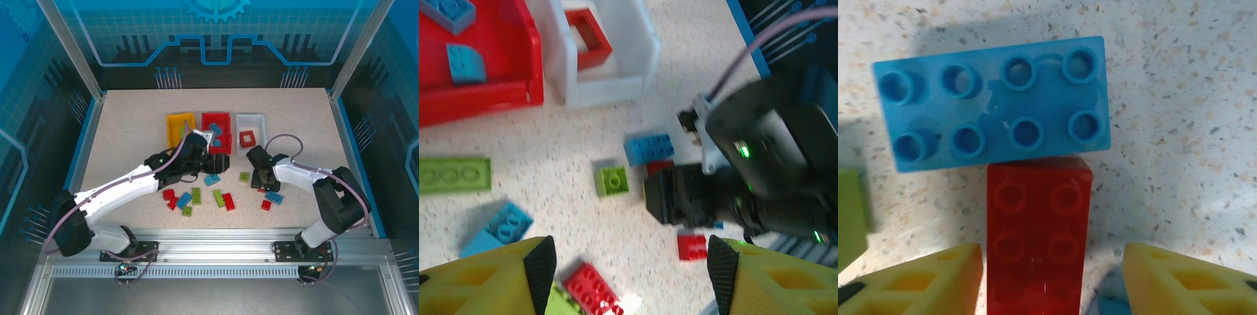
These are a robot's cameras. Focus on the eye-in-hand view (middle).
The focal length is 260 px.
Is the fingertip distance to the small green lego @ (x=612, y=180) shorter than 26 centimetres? yes
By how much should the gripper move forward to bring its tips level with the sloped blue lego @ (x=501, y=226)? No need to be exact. 10 centimetres
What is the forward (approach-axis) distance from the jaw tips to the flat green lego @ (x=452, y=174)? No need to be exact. 13 centimetres
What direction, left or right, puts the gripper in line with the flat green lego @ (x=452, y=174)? left
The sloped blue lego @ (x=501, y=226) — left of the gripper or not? yes
